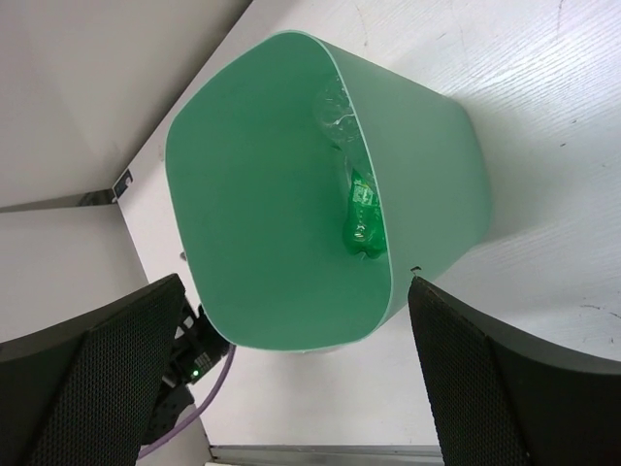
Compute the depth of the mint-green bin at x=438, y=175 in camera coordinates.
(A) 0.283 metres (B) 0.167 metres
A
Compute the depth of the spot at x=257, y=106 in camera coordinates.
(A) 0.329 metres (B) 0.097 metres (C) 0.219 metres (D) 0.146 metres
A
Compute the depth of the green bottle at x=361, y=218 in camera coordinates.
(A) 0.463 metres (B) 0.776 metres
A
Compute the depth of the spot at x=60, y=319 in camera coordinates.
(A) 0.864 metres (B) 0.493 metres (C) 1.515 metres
A
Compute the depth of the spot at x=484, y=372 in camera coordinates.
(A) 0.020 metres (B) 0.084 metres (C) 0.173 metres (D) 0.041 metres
B
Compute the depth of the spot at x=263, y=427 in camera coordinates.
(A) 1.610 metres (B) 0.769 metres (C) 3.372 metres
B
